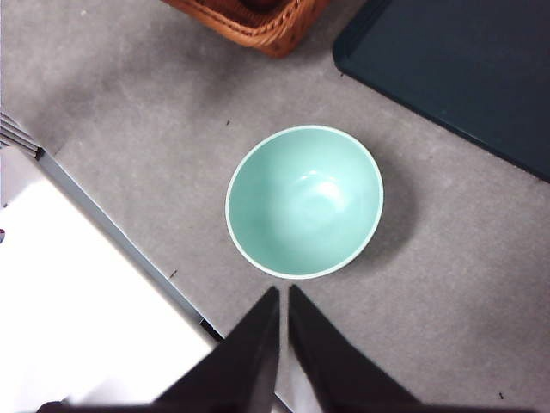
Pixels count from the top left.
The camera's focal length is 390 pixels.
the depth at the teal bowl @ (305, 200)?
34.4 centimeters.
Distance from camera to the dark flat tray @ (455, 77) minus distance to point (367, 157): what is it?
6.4 centimeters.
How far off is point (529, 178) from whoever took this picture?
29.9 centimeters.
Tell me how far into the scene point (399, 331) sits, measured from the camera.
29.2 centimeters.
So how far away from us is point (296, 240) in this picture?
33.2 centimeters.
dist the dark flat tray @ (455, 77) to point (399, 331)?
22.0 centimeters.
